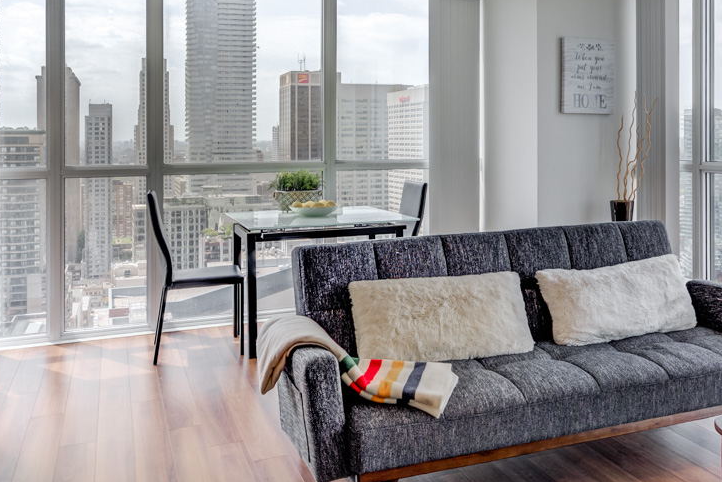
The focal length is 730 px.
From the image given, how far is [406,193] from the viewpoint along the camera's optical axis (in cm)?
477

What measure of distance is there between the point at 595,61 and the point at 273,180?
7.67 ft

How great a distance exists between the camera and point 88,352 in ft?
14.7

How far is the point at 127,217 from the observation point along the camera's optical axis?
15.7 ft

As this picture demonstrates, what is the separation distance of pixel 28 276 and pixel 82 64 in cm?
133

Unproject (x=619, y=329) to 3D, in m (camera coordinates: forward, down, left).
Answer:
(2.97, 0.35, -1.07)

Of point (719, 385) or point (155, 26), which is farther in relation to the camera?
point (155, 26)

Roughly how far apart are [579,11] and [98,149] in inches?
127

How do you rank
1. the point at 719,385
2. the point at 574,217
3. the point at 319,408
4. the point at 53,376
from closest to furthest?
the point at 319,408 < the point at 719,385 < the point at 53,376 < the point at 574,217

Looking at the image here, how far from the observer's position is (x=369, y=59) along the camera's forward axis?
5.18 m

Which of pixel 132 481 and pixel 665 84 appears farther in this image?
pixel 665 84

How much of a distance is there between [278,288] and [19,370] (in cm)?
167

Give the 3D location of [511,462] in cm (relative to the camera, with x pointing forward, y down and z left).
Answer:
(287, 83, -59)

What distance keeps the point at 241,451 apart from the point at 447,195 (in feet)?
9.40

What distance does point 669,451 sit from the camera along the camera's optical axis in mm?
2876

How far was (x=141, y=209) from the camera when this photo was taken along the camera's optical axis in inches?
189

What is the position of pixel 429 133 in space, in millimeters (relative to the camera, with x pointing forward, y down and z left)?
(5349, -818, -522)

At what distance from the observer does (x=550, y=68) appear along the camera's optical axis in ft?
15.1

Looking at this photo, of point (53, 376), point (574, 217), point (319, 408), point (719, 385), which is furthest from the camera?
point (574, 217)

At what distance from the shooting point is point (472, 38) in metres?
5.27

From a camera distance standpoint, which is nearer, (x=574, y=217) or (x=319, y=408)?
(x=319, y=408)

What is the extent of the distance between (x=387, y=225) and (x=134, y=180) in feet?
5.67

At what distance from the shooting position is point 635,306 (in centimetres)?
303
